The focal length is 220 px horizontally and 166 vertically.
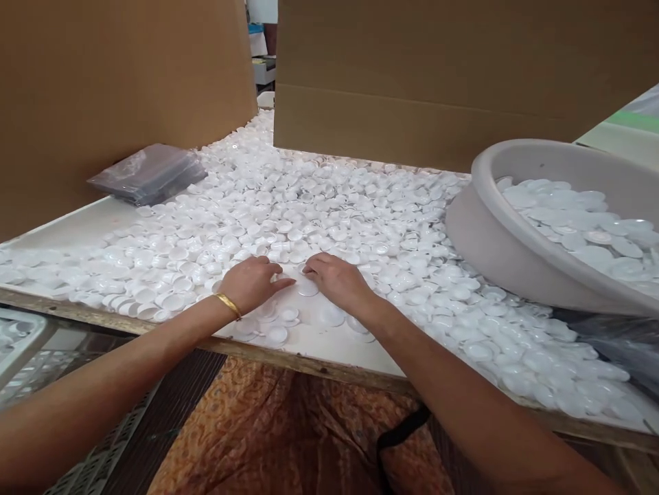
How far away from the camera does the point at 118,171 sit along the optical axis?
1.252ft

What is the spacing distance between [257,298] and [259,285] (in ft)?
0.069

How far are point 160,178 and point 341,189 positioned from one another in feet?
1.323

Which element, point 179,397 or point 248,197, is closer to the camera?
point 248,197

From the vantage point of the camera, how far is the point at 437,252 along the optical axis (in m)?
0.444

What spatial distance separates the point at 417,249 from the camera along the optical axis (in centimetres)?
46.4

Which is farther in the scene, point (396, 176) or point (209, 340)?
point (396, 176)

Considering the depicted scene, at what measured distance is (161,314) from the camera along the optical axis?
0.286 meters

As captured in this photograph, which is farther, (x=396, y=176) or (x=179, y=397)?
(x=179, y=397)

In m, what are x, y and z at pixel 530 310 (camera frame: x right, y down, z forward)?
(0.313, 0.134, 0.413)

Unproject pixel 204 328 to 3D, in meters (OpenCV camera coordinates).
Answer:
(-0.134, 0.117, 0.216)

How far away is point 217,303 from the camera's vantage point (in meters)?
0.240

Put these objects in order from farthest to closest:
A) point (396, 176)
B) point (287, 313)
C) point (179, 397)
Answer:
point (179, 397)
point (396, 176)
point (287, 313)

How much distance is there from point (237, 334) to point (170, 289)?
14.5 centimetres

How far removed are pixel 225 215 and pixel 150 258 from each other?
0.590 ft

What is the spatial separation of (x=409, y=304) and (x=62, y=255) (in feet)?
2.037

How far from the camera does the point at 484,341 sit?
37.1 cm

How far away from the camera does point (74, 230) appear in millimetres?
369

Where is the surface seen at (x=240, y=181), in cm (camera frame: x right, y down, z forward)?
(-21.6, -21.5, 49.7)

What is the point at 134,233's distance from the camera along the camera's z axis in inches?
14.52

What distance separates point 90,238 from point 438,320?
66.1 cm

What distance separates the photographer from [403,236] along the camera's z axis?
48.9 cm

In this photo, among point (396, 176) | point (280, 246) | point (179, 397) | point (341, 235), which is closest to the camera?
point (280, 246)
